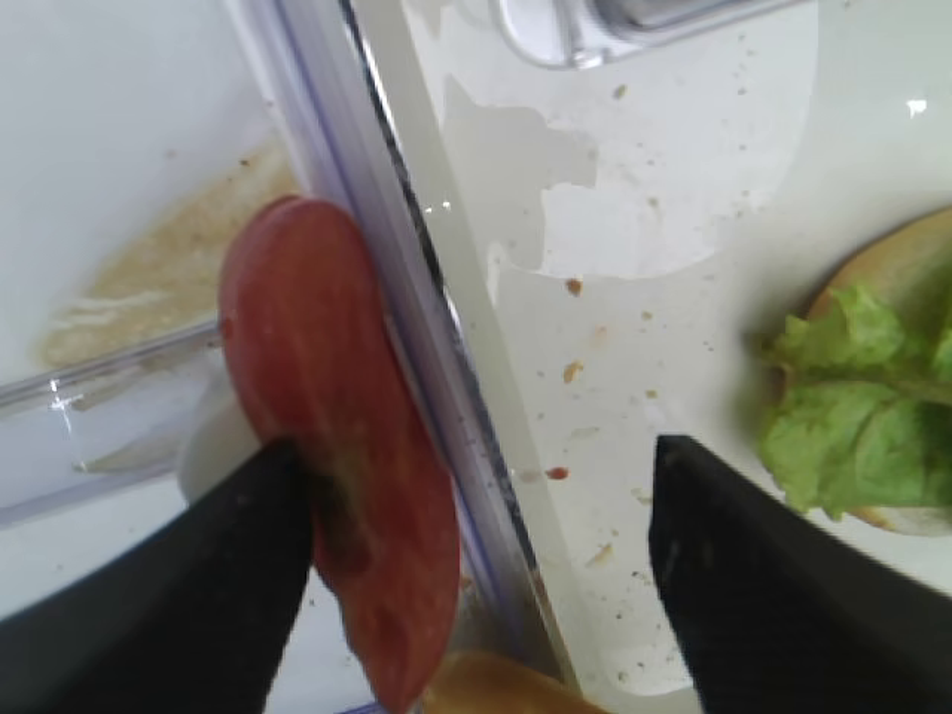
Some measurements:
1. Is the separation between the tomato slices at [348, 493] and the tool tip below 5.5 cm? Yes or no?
yes
